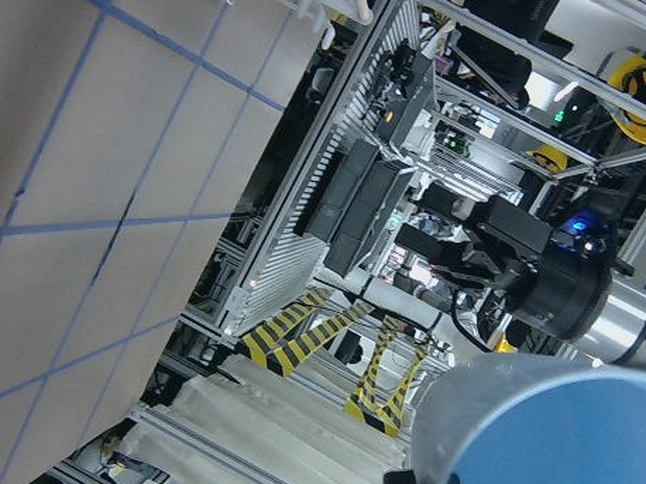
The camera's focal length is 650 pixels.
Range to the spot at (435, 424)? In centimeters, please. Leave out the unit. 17.5
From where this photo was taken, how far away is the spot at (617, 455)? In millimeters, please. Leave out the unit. 187
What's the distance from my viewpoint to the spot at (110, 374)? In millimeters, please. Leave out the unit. 1184
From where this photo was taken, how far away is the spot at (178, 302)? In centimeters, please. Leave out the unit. 134.3
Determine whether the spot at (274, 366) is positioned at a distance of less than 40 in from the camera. no
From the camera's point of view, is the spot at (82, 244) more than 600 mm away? yes
